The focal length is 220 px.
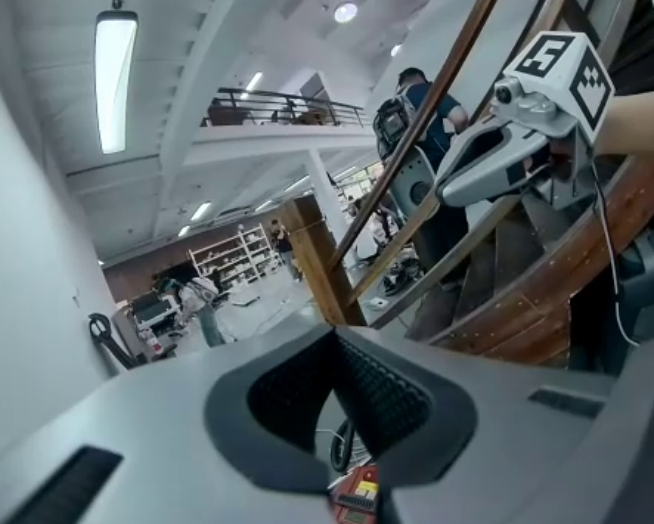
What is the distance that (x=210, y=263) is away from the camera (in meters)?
5.733

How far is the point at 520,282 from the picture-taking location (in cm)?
68.8

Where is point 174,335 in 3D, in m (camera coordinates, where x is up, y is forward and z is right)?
(-1.952, 4.956, -3.731)

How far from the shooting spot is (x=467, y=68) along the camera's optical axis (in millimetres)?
1251

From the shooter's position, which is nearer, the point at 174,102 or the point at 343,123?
the point at 174,102

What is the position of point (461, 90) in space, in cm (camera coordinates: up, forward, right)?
(143.3, 137.8, 117.8)

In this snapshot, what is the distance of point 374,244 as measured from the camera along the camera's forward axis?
12.417 feet

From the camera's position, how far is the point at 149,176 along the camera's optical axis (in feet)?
7.040

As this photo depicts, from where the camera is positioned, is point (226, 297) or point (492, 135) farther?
point (226, 297)

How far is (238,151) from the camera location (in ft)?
9.196

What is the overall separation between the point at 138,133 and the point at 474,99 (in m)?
3.169

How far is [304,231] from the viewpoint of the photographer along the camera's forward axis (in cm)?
107.8

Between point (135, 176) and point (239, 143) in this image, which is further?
point (239, 143)

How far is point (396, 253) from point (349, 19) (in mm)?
5489

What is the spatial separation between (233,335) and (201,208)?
260.6cm

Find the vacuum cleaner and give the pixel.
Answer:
[358,508]

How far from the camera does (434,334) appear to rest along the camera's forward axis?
4.076 ft

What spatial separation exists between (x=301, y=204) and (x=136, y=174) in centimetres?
240.5
